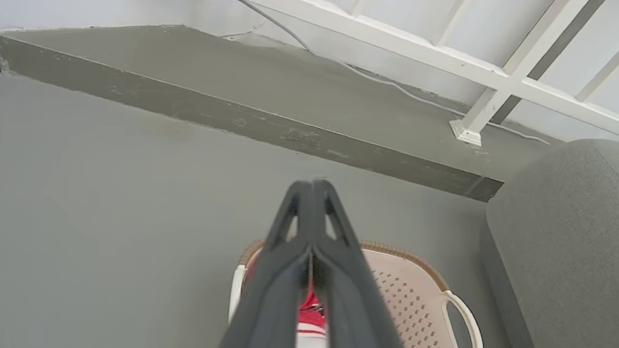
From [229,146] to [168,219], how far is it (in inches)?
8.36

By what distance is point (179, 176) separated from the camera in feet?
2.136

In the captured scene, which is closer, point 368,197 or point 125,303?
point 125,303

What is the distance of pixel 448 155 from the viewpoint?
87.1 centimetres

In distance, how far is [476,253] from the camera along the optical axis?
779 millimetres

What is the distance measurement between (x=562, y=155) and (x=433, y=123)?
38.2 centimetres

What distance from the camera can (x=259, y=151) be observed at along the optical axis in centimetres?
76.6

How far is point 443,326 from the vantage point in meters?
0.487

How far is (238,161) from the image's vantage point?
0.724 meters

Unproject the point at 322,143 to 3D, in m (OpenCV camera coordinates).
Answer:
(0.027, -0.065, 0.791)

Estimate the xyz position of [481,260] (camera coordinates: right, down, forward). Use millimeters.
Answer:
(351, 176, 770)

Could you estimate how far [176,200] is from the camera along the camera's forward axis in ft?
2.019

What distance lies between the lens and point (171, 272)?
530mm

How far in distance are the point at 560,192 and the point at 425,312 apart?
0.912ft

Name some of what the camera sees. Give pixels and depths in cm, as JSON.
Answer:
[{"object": "basket", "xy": [421, 323], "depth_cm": 52.3}]

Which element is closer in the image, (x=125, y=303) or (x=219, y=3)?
(x=125, y=303)

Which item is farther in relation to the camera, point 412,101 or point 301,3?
point 412,101

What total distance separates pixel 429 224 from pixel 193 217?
18.93 inches
